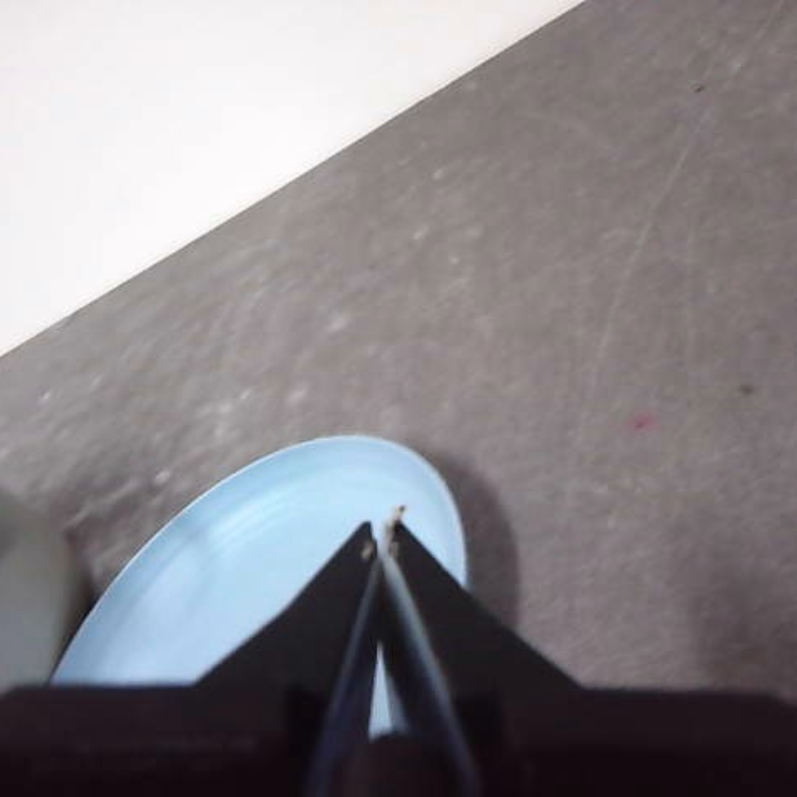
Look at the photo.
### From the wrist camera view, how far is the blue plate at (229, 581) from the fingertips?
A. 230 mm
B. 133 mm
A. 230 mm

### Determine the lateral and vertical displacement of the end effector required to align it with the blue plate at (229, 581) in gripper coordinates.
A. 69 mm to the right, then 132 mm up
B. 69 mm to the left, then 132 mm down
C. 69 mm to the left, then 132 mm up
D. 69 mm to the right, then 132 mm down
B. 69 mm to the left, then 132 mm down

